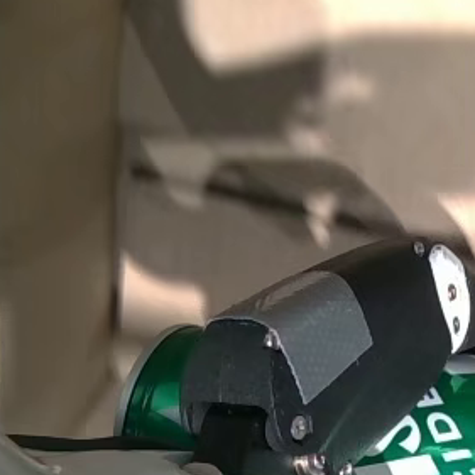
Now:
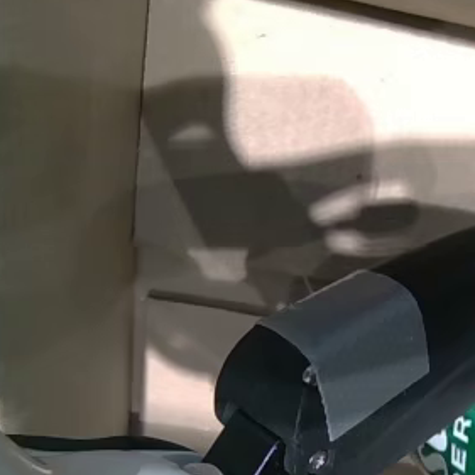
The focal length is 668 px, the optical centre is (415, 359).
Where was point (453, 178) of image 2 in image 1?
[417, 74]
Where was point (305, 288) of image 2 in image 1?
[268, 185]
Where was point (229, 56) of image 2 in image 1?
out of view
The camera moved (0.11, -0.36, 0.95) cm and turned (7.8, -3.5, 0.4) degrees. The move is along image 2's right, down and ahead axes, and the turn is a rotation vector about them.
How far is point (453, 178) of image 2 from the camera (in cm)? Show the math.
Match in image 1: (417, 74)
Lens distortion: small
Without the rotation = (417, 74) rotated by (-7.8, 3.5, -0.4) degrees = (455, 176)
Shift in x = 455 - 453 = 2 px, too small to triangulate
Depth ≈ 24.4 cm
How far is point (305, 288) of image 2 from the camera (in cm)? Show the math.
Match in image 1: (268, 185)
Lens distortion: small
Without the rotation = (268, 185) rotated by (-7.8, 3.5, -0.4) degrees = (313, 282)
Shift in x = 313 - 305 = 8 px, too small to triangulate
Depth ≈ 25.6 cm
